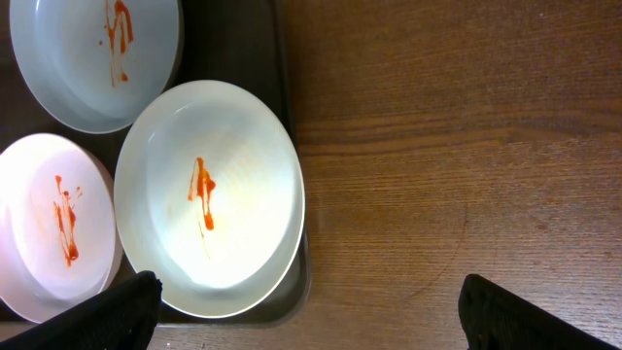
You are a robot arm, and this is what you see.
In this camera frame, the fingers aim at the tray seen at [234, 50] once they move up.
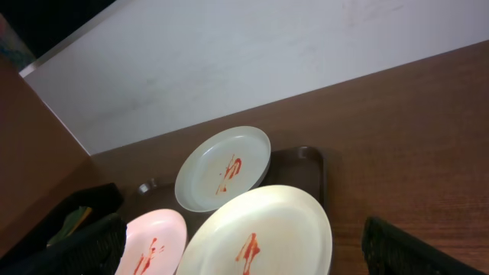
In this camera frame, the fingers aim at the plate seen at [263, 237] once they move down.
